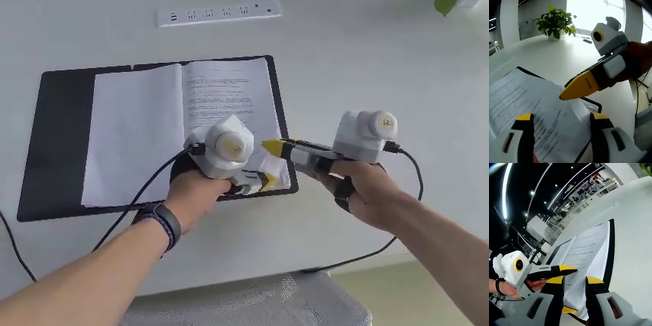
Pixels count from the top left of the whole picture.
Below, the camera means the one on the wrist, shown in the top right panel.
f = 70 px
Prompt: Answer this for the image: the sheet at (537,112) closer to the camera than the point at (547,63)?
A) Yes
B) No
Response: A)

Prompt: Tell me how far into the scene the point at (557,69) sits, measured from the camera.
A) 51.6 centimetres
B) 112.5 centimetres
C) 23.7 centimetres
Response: C)

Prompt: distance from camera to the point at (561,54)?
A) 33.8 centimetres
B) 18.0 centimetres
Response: A)

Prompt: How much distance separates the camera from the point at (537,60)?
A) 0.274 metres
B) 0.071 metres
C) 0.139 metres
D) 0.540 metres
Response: A)

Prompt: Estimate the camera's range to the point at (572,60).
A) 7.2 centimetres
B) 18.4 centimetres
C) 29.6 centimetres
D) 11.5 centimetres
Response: C)

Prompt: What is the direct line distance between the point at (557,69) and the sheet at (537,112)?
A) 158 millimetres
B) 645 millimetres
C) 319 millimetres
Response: A)

